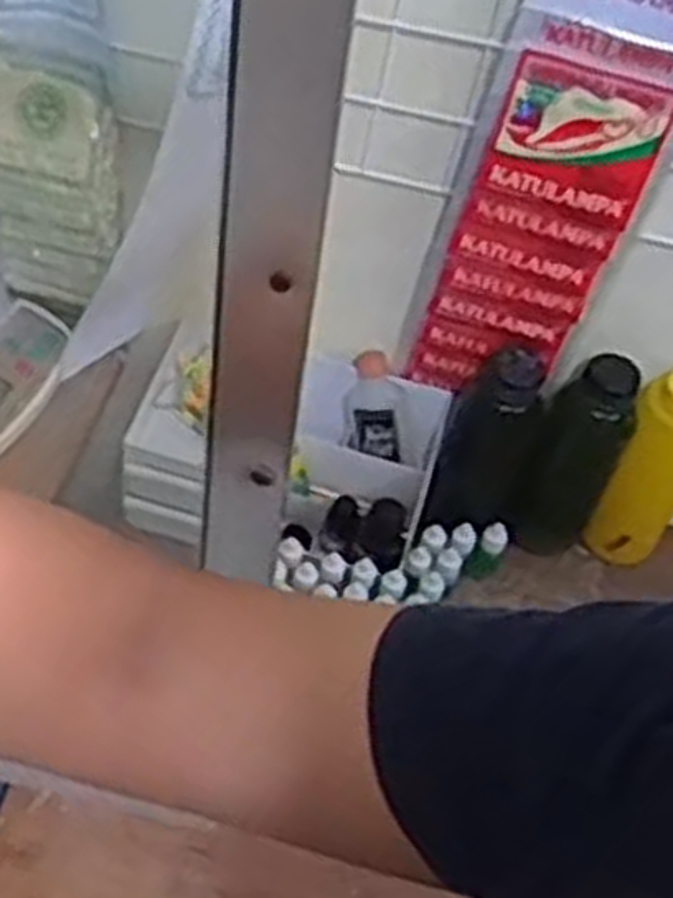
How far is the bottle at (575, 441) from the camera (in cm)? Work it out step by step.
Opposite edges: (622, 355), (525, 550)
Real size ≈ 16.1 cm
Size in pixels = √((622 − 525)² + (550 − 355)²) = 218 px
Focal length ≈ 1260 px
Depth = focal length × real size ÷ size in pixels = 1260 × 16.1 ÷ 218 = 93.1 cm
